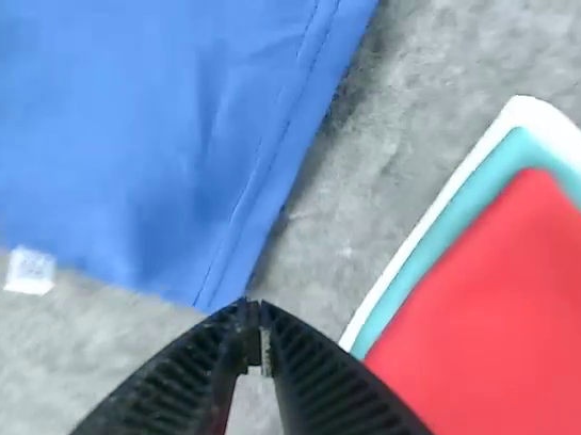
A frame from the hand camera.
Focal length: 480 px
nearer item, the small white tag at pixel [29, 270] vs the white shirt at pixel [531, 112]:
The white shirt
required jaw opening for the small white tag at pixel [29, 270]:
20 mm
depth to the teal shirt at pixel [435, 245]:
177 mm
